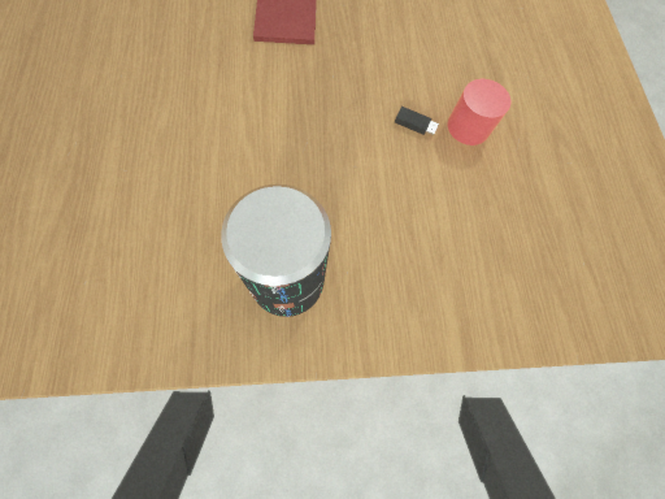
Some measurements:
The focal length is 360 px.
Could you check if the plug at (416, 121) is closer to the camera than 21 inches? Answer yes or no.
Yes
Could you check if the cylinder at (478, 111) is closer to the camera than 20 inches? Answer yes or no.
Yes
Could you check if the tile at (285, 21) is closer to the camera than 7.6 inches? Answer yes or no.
No
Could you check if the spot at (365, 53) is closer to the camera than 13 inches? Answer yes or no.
No
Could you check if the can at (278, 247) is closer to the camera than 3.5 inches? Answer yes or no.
No
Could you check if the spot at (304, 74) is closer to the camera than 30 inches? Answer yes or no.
Yes
